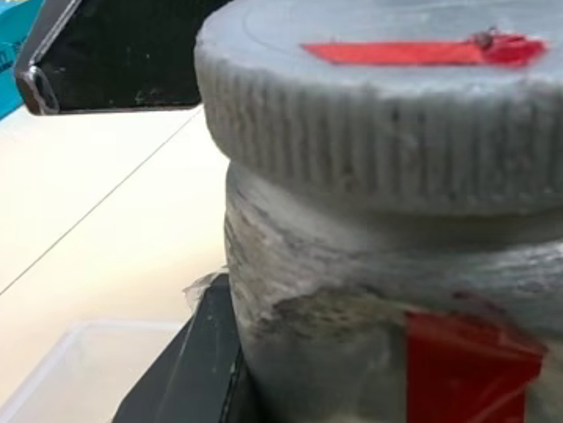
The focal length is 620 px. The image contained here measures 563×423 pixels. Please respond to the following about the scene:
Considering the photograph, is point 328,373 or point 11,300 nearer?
point 328,373

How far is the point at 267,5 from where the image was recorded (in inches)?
2.70

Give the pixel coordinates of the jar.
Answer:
(475, 359)

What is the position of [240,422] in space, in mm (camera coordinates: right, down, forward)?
(-4, 22, 66)

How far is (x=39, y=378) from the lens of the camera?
0.300 meters

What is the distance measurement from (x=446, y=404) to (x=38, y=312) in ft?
1.166

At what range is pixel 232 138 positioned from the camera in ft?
0.188

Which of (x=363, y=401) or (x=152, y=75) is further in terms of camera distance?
(x=152, y=75)

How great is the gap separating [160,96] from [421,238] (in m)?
0.050

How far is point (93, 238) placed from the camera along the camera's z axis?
440 mm

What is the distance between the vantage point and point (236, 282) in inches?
2.57

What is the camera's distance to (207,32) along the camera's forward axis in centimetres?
6.2

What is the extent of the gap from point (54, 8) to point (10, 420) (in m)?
0.243

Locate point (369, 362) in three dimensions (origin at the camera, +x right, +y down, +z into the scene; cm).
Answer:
(0.8, 1.4, 5.7)

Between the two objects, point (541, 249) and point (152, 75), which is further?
point (152, 75)

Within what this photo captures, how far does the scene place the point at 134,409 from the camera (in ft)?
0.221

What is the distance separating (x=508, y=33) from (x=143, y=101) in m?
0.050

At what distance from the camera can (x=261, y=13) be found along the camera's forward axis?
0.218ft
